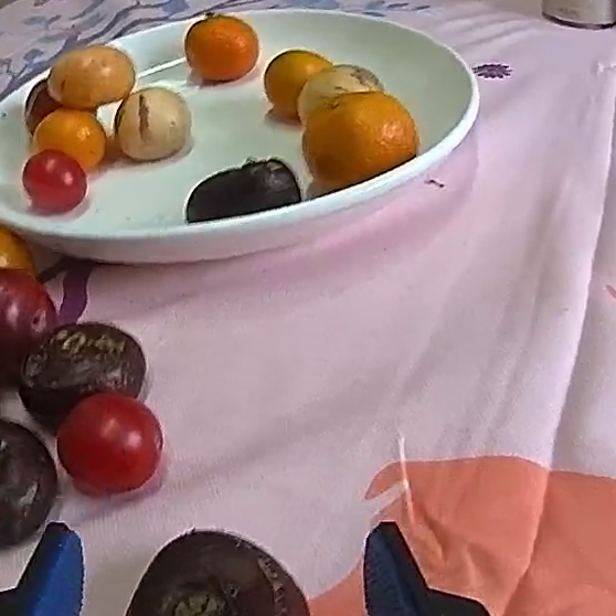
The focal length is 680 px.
If the arm was aimed at the red tomato seen at (x=108, y=444) but stopped at the red fruit seen at (x=3, y=309), on which side of its target did it miss, right or left?

Left

With the gripper at the image centre, which of its sides is more likely to bump the white plate seen at (x=402, y=60), left or right?

Right

Using the usual image convention with the origin at the top-left corner, which has a smaller row index: the red tomato seen at (x=108, y=444) or the red fruit seen at (x=3, y=309)?

The red fruit

Suppose the image is cut down the middle and the two halves trade places. Would the red tomato seen at (x=108, y=444) then sit in the left-hand half?

No

Assuming x increases rightward, does the white plate seen at (x=402, y=60) have a smaller x-coordinate than the image's centre pixel?

No

